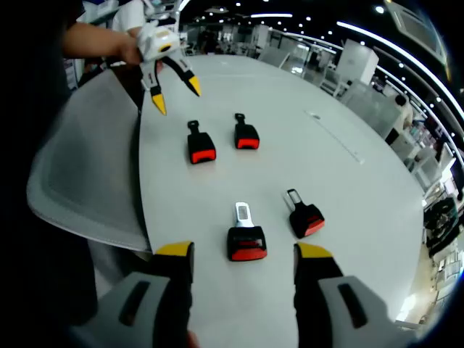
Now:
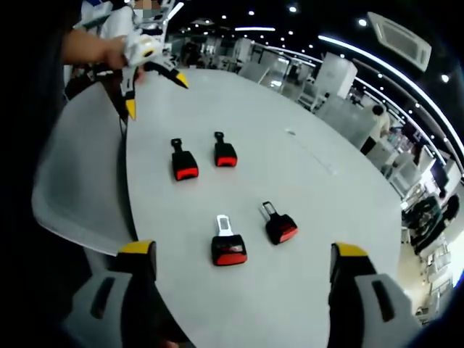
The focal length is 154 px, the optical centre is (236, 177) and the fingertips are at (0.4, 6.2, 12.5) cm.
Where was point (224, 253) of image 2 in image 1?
[241, 248]
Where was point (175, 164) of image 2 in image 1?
[191, 147]
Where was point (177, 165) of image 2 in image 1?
[193, 148]
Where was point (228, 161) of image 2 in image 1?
[250, 143]
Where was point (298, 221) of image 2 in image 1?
[324, 213]
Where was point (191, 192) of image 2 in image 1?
[208, 177]
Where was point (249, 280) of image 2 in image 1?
[269, 277]
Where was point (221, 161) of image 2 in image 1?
[242, 143]
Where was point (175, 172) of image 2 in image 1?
[190, 154]
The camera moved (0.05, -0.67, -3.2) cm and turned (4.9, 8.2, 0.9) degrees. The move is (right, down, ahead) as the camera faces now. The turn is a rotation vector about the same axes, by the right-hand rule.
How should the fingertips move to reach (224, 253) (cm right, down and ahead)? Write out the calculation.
In image 1: (241, 248)
Lens distortion: too large to triangulate
Depth ≈ 20.5 cm
Right of the camera ≈ -1.8 cm
Down from the camera ≈ 11.2 cm
From the fingertips = (right, down, depth) - fingertips = (-1.8, 11.2, 20.5) - (0.4, 6.2, 12.5) = (-2.2, 5.0, 8.0) cm
Is that point where the fingertips would close? no
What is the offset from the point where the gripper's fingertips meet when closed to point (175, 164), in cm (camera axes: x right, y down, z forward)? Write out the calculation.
In image 1: (191, 147)
Lens distortion: small
Corrected for the turn = (191, 147) rotated by (-4.9, -8.2, -0.9) degrees = (166, 160)
Disparity in x = 166 - 175 = -9 px, too small to triangulate
Depth ≈ 29.8 cm
Right of the camera ≈ -12.5 cm
Down from the camera ≈ -2.6 cm
From the fingertips = (right, down, depth) - fingertips = (-12.5, -2.6, 29.8) - (0.4, 6.2, 12.5) = (-12.9, -8.8, 17.3) cm
Is that point where the fingertips would close? no
